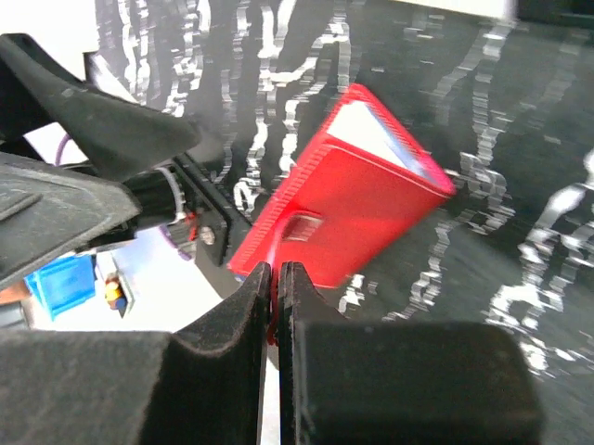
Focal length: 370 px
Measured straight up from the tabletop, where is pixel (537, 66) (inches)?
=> ~0.0 in
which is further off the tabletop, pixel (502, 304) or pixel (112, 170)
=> Pixel (112, 170)
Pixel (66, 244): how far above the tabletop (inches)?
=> ~6.1 in
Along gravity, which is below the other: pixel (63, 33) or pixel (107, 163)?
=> Pixel (63, 33)
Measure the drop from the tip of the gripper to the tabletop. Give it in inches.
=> ~3.6 in
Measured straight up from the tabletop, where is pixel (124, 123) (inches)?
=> ~3.9 in
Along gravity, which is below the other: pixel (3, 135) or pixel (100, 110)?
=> Pixel (100, 110)
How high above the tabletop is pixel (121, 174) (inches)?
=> ~4.1 in
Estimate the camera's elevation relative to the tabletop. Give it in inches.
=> ~6.9 in
